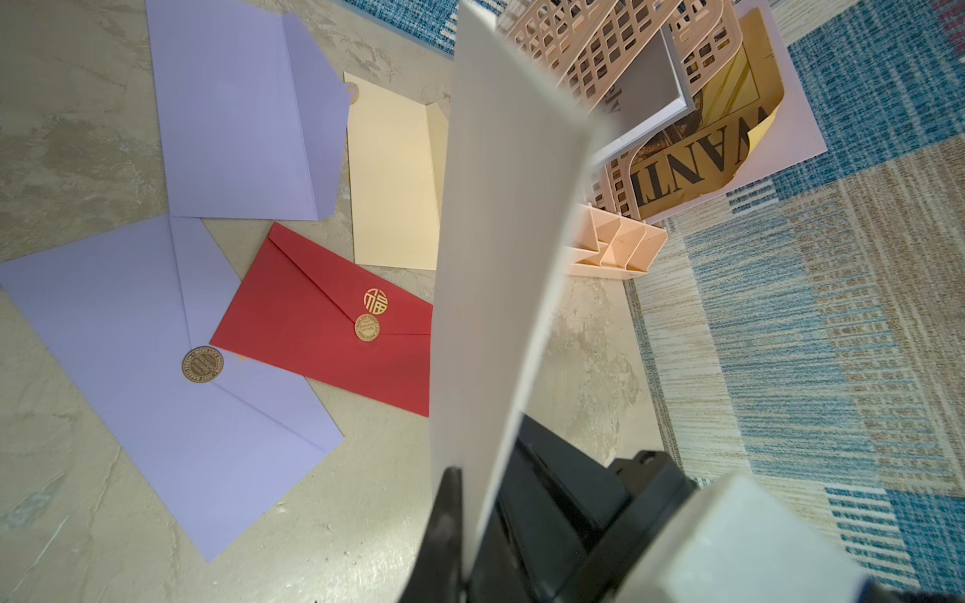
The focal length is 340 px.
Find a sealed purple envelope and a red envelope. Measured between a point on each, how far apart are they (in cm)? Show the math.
Sealed purple envelope: at (131, 366), depth ≈ 22.6 cm
Red envelope: at (323, 323), depth ≈ 30.7 cm
Gap in the image plane ≈ 9.8 cm
Depth gap = 30.7 - 22.6 = 8.1 cm
Straight-line distance = √(gap in the image plane² + depth gap²) = √(9.8² + 8.1²) = 12.7 cm
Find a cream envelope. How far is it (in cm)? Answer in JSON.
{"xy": [391, 172], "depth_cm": 39.2}
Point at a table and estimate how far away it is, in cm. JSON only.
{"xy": [78, 131], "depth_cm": 23.9}
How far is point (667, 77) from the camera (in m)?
0.408
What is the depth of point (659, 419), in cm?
63.8
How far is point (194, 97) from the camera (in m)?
0.288
